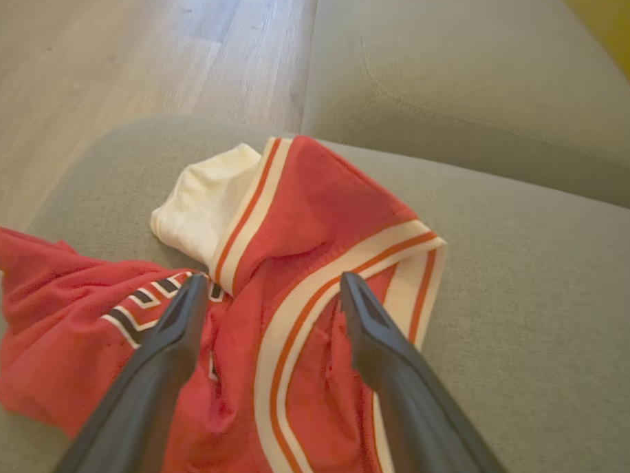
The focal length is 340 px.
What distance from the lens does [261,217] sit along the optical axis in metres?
0.140

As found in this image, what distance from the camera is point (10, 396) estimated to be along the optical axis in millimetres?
117

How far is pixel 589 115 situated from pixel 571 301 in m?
0.378

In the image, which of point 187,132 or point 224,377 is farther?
point 187,132

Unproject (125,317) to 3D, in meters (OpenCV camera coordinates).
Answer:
(-0.078, 0.033, 0.129)

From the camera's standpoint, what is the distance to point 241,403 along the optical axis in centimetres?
11.9

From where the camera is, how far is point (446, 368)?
19.5 centimetres

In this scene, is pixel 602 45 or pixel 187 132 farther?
pixel 602 45

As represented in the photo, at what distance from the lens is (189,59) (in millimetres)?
925

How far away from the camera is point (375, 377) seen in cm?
7.8

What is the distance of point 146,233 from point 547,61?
58.1cm

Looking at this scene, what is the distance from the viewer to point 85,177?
0.216m

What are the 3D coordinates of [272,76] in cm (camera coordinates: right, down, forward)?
(-12.3, -45.8, 97.2)

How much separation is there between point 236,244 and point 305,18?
1291mm

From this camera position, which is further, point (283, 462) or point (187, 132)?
point (187, 132)

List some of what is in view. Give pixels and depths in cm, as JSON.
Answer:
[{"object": "wooden floor", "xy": [37, 74], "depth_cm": 75.9}, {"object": "garment", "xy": [300, 280], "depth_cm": 14.8}]

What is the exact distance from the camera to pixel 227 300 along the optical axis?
0.448 ft

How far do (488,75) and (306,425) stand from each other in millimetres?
495
